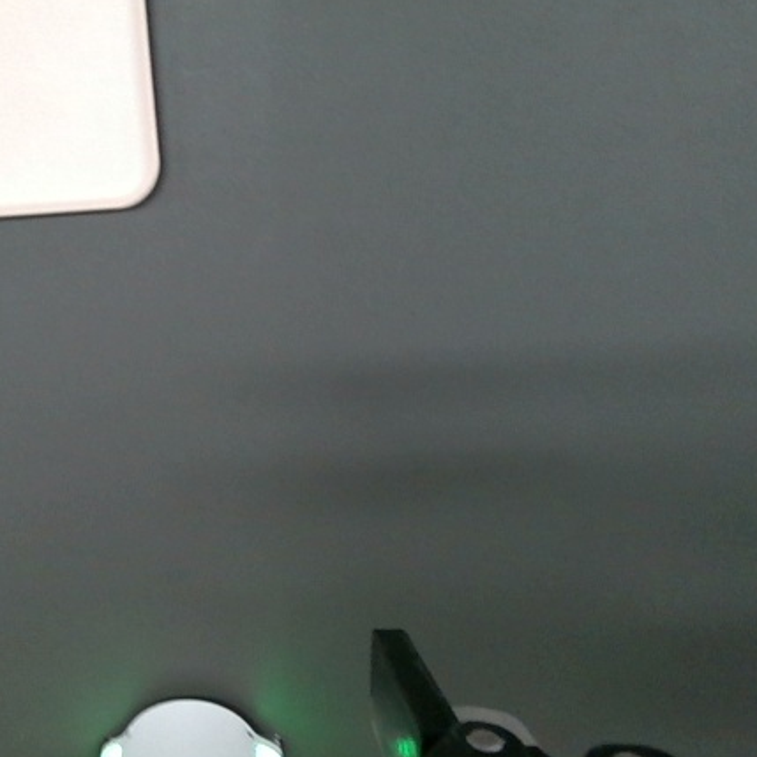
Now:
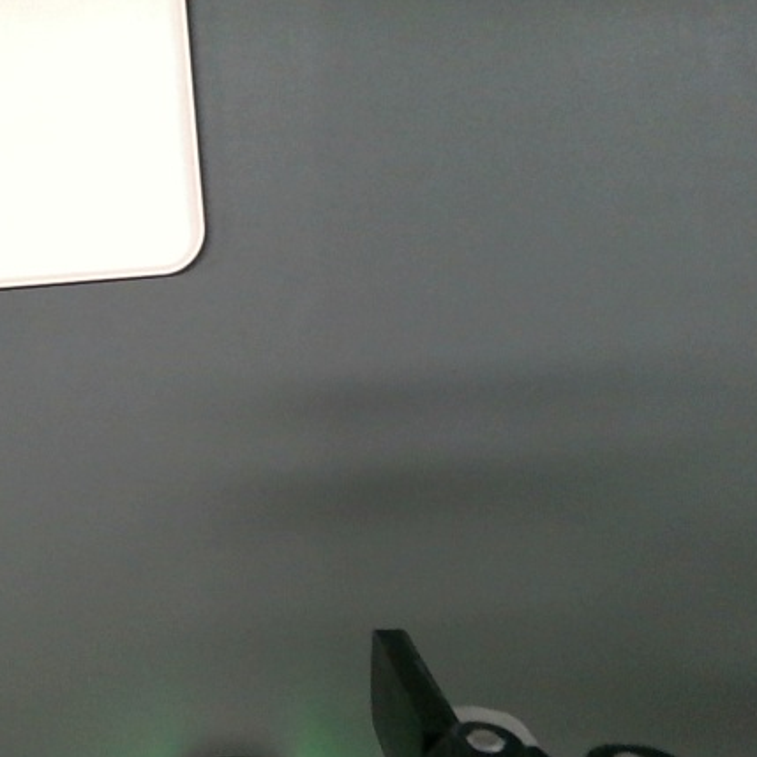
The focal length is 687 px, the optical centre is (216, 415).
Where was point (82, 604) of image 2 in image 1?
[42, 542]
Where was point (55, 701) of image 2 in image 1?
[18, 638]
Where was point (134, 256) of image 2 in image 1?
[89, 189]
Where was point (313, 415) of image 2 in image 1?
[270, 355]
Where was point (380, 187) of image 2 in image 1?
[338, 119]
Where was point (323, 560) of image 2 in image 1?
[281, 503]
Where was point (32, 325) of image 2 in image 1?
out of view
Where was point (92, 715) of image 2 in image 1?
[54, 653]
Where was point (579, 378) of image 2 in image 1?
[541, 321]
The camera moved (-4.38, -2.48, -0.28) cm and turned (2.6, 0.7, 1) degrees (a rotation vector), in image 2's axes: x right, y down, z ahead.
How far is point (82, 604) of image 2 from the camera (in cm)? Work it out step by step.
Match in image 1: (42, 542)
Lens distortion: small
Without the rotation = (42, 542) rotated by (-2.6, -0.7, -1) degrees = (34, 578)
Shift in x = 34 − 82 = -48 px
Pixels from centre = 34 − 216 = -182 px
Depth = (focal length × move right − pixels from centre × move ahead) / shift = (687 × (-4.38) − (-182) × (-0.28)) / (-48) = (-3009.06 − 50.96) / (-48) = -3060.02 / (-48) = 63.8 cm
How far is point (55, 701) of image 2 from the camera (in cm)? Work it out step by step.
Match in image 1: (18, 638)
Lens distortion: small
Without the rotation = (18, 638) rotated by (-2.6, -0.7, -1) degrees = (10, 677)
Shift in x = 10 − 55 = -45 px
Pixels from centre = 10 − 216 = -206 px
Depth = (focal length × move right − pixels from centre × move ahead) / shift = (687 × (-4.38) − (-206) × (-0.28)) / (-45) = (-3009.06 − 57.68) / (-45) = -3066.74 / (-45) = 68.1 cm
